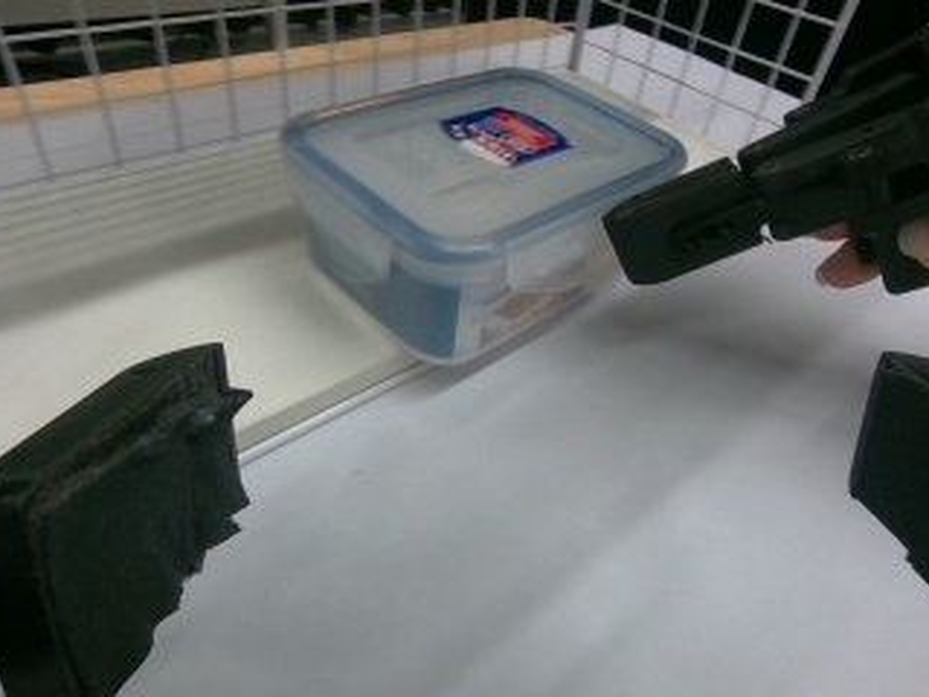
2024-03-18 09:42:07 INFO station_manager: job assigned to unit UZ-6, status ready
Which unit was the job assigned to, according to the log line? The job was assigned to unit UZ-6.
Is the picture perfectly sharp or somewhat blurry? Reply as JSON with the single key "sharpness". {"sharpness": "somewhat blurry"}
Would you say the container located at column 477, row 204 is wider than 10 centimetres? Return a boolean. true
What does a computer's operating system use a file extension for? To identify the file's type
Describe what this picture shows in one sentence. A clear plastic box with a blue-rimmed lid sits on a white surface in front of a white wire grid, with black gripper parts and some fingertips around the edges.
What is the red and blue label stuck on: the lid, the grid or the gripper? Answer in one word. Lid
